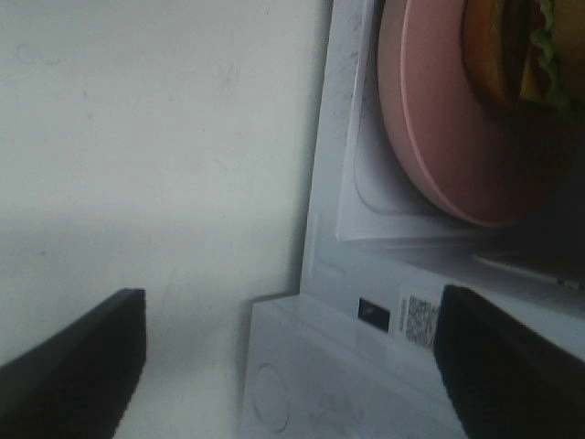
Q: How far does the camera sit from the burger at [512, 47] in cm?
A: Approx. 26.6 centimeters
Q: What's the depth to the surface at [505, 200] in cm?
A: Approx. 29.9 centimeters
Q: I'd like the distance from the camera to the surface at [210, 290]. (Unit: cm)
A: Approx. 27.9 centimeters
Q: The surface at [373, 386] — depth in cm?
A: Approx. 19.5 centimeters
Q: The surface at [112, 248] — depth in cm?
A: Approx. 24.2 centimeters
